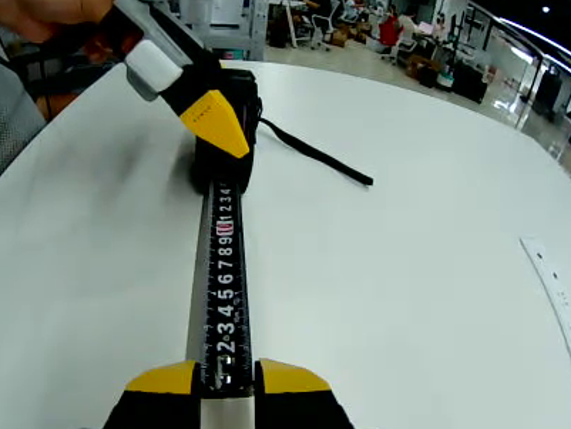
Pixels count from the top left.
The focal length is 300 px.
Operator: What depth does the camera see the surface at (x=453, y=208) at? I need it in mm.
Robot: 292 mm
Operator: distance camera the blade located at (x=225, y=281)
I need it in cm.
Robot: 14.7 cm
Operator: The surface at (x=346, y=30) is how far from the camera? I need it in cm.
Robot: 464.3 cm
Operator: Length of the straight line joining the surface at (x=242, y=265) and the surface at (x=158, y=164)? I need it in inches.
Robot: 6.0 in
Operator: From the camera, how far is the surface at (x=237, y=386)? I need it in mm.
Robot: 107 mm
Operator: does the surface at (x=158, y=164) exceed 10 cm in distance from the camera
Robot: yes
